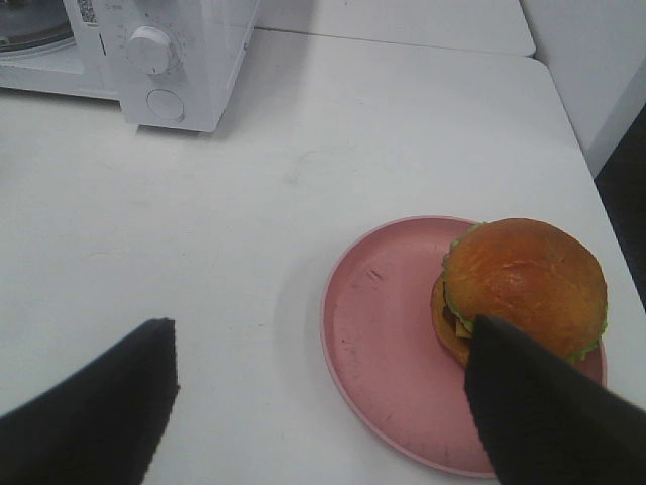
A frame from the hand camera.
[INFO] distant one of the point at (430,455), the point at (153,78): point at (153,78)
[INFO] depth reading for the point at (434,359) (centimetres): 38.5
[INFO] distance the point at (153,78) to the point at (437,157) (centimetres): 29.7
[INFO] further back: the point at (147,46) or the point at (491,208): point at (491,208)
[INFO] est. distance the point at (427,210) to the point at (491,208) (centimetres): 6.5
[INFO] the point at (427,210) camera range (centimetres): 49.1
